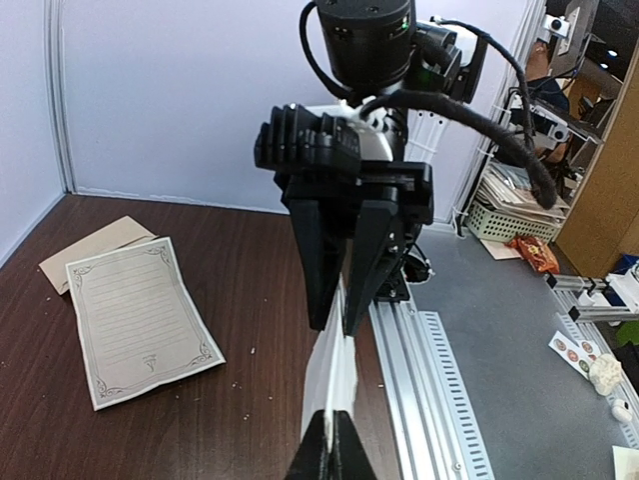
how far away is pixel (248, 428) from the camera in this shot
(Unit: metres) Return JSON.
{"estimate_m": 0.355}
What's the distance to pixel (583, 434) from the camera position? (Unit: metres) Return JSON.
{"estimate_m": 0.390}
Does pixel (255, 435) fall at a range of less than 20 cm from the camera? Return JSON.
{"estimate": false}
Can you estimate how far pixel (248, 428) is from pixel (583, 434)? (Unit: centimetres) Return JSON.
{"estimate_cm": 52.9}
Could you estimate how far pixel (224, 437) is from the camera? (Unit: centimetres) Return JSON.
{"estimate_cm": 33.8}
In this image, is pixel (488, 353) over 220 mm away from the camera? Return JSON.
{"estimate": true}
